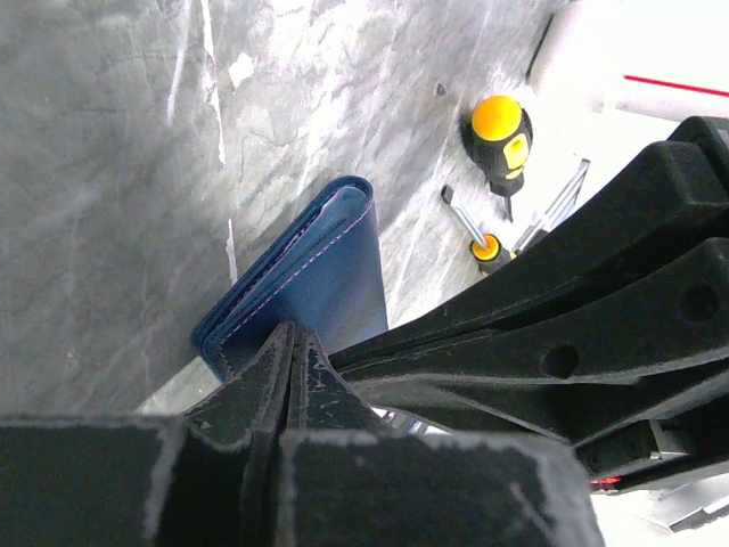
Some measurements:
Quick one: depth of the spot at column 74, row 316? Use a full sentence.
Answer: Relative to the camera, the spot at column 74, row 316 sits at a depth of 9.8cm.
dist the spot at column 458, row 83 to the spot at column 191, row 301? Use a full sentence.
Answer: The distance from the spot at column 458, row 83 to the spot at column 191, row 301 is 15.5cm.
Taking depth into account, what's the distance between the spot at column 424, row 115 and the spot at column 293, row 79? Use a full sentence.
Answer: In the real scene, the spot at column 424, row 115 and the spot at column 293, row 79 are separated by 8.8cm, point to point.
Is distance camera to the spot at column 114, row 139 smaller than 5cm?
Answer: No
From the spot at column 221, row 35, how far is the spot at column 114, row 139? Use a full sentence.
Answer: The vector from the spot at column 221, row 35 to the spot at column 114, row 139 has a length of 3.3cm.
Please determine whether the spot at column 221, row 35 is closer to the camera than the spot at column 424, row 115.
Answer: Yes
How far does the spot at column 293, row 79 lie from the point of view of this shot? Use a full sentence.
Answer: The distance from the camera to the spot at column 293, row 79 is 12.7cm.
